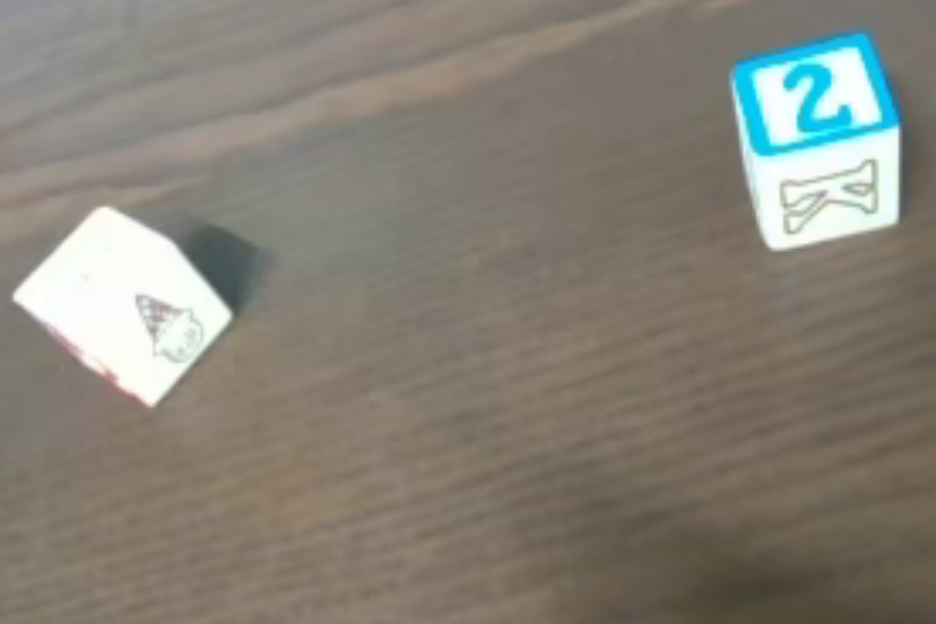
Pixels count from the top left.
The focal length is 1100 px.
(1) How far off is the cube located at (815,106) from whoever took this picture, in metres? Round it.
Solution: I'd estimate 0.22 m.
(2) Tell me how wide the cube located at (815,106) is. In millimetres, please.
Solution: That'd be about 30 mm.
